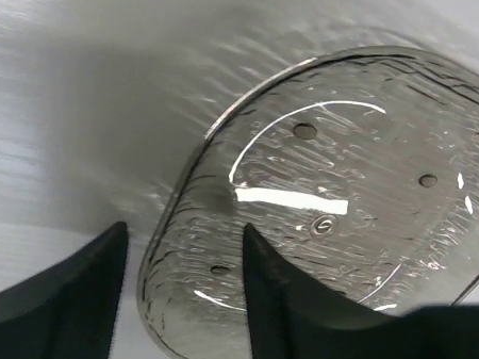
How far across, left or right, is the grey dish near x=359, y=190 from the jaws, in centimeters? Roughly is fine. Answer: Right 6 cm
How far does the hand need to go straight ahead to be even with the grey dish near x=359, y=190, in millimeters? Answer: ~13 mm
